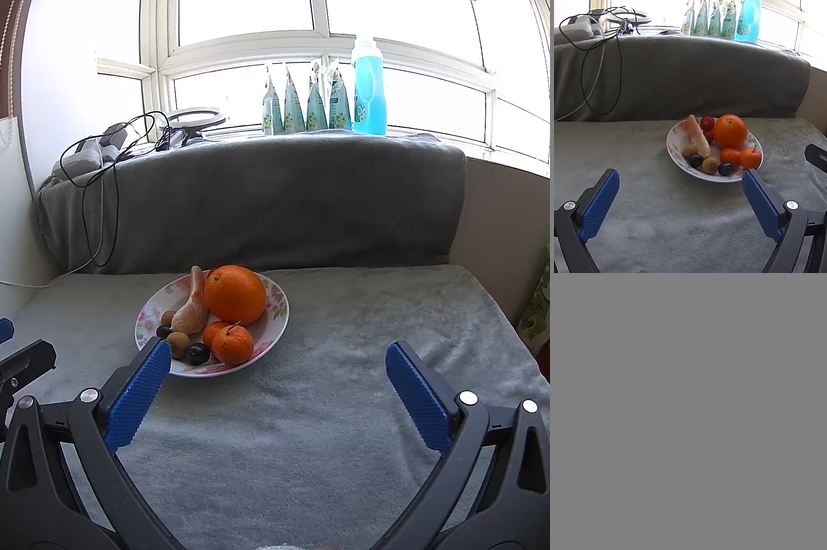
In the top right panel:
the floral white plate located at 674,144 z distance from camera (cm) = 30.0
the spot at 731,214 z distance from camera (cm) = 22.1
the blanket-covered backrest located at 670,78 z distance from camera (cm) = 36.5
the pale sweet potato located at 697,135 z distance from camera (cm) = 31.2
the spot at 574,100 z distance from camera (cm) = 33.6
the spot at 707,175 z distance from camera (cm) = 25.9
